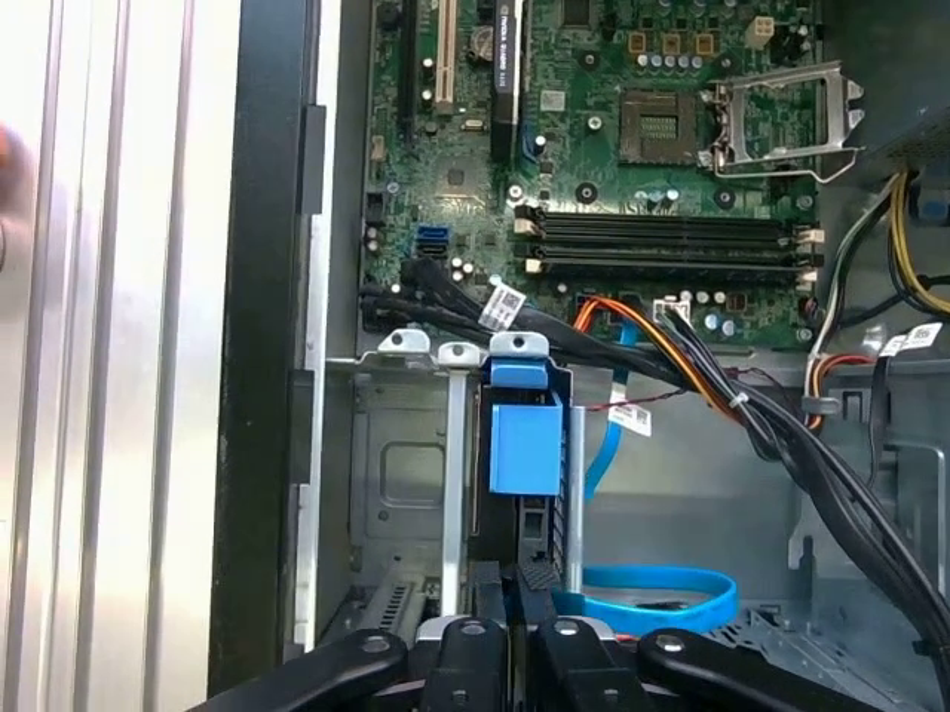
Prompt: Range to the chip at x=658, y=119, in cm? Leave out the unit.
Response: 31.9

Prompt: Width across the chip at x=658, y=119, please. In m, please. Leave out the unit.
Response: 0.041

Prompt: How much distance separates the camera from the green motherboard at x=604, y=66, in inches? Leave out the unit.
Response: 12.6

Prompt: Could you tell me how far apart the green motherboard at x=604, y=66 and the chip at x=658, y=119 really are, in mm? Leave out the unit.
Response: 42

